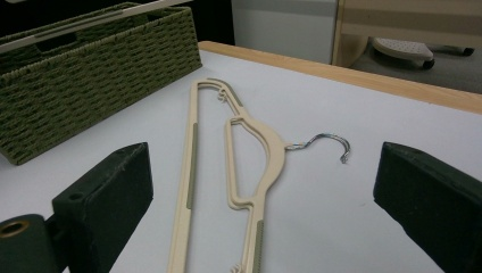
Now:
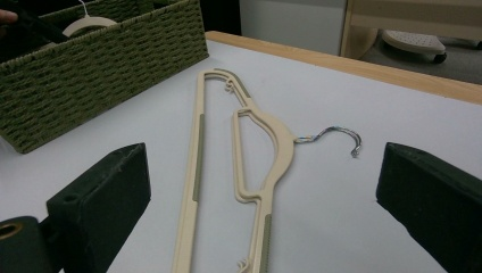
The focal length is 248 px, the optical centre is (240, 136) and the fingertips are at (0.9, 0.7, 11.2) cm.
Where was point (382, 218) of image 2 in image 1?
[374, 220]
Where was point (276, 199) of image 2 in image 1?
[268, 205]
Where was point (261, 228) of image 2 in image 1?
[253, 234]
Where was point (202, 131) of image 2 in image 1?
[196, 140]
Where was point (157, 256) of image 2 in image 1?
[152, 265]
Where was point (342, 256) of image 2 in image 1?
[335, 258]
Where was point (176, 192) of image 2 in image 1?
[170, 201]
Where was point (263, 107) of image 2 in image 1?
[255, 115]
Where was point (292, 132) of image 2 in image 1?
[283, 139]
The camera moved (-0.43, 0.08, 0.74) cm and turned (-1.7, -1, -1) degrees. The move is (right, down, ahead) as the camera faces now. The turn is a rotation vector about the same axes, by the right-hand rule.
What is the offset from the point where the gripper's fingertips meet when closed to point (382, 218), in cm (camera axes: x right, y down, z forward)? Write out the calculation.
In image 1: (374, 220)
Lens distortion: small
With the camera's turn undone = (374, 220) rotated by (1.7, 1, 1) degrees = (377, 215)
Disparity in x = 377 - 382 = -5 px, too small to triangulate
Depth by eye ≈ 22.3 cm
Right of the camera ≈ 12.9 cm
Down from the camera ≈ 7.5 cm
Offset = (right, down, depth) - fingertips = (12.9, 7.5, 22.3) - (0.9, 0.7, 11.2) = (12.0, 6.8, 11.1) cm
Would closing now pinch that exact spot? no
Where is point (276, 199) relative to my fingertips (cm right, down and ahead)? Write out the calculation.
In image 1: (268, 205)
Lens distortion: small
With the camera's turn undone = (268, 205) rotated by (1.7, 1, 1) degrees = (271, 198)
Disparity in x = 271 - 276 = -5 px, too small to triangulate
Depth by eye ≈ 25.2 cm
Right of the camera = (x - centre x) × depth / focal length = (276 - 240) × 25.2 / 248 = 3.7 cm
Down from the camera = (y - centre y) × depth / focal length = (199 - 136) × 25.2 / 248 = 6.4 cm
Offset = (right, down, depth) - fingertips = (3.7, 6.4, 25.2) - (0.9, 0.7, 11.2) = (2.8, 5.7, 14.0) cm
Would closing now pinch that exact spot? no
